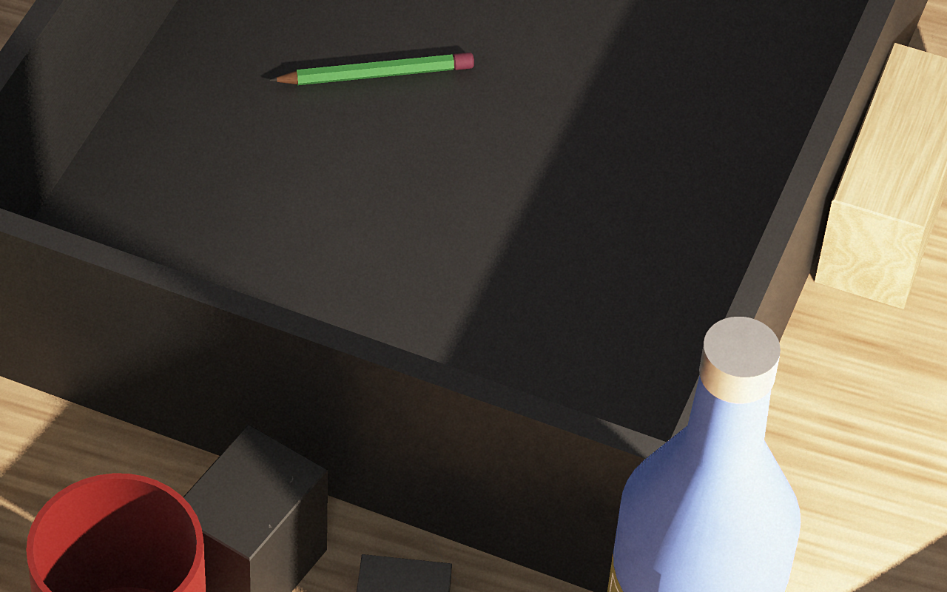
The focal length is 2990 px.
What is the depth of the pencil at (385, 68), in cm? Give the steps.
Physical size: about 11.3 cm
Endpoints: (270, 80), (473, 60)
Size in the image = sqrt((473 - 270)^2 + (80 - 60)^2) = 204 px
Distance from the camera = focal length * physical size / size in the image = 2990 * 11.3 / 204 = 165.6 cm
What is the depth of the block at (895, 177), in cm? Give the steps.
Physical size: about 13.6 cm
Endpoints: (854, 293), (939, 55)
Size in the image = sqrt((939 - 854)^2 + (293 - 55)^2) = 253 px
Distance from the camera = focal length * physical size / size in the image = 2990 * 13.6 / 253 = 160.7 cm
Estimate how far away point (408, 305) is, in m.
1.55
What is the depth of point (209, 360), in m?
1.43
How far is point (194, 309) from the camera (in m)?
1.41
